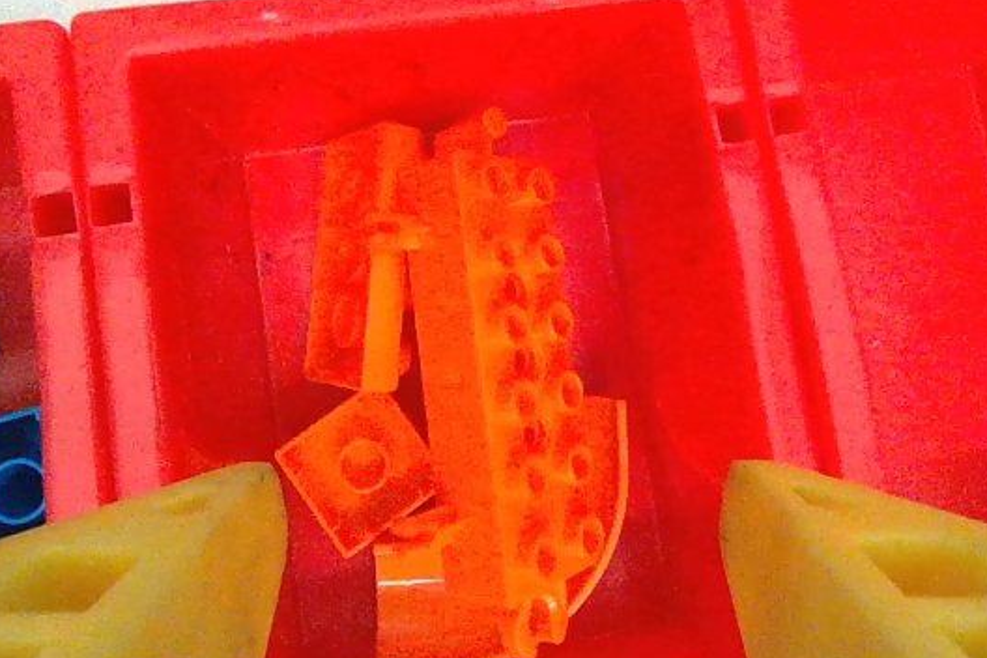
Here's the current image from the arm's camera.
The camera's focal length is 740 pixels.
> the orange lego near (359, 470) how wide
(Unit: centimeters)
Approximately 3.0 centimeters.
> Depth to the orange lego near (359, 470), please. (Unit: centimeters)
Somewhere near 17.3 centimeters.
